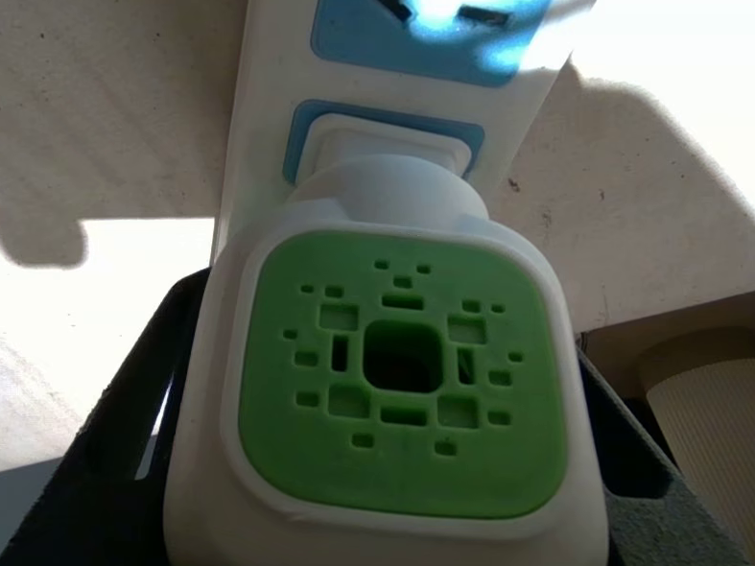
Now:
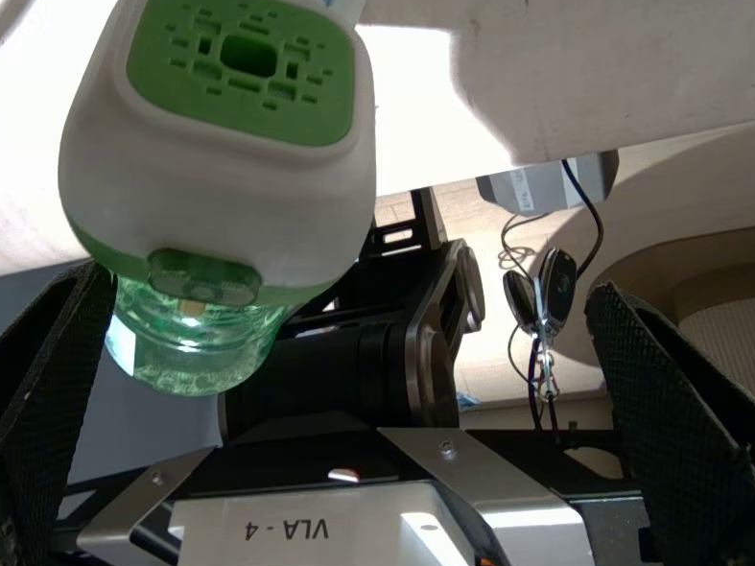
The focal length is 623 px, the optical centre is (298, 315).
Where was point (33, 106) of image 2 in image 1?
out of view
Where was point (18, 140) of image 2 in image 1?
out of view
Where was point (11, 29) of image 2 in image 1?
out of view
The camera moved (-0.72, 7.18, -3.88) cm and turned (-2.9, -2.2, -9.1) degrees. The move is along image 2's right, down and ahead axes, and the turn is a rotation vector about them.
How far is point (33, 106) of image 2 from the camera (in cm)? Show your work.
In image 1: out of view, so can't triangulate
Depth ≈ 27.5 cm
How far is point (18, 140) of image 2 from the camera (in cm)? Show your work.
In image 1: out of view, so can't triangulate
Depth ≈ 29.0 cm
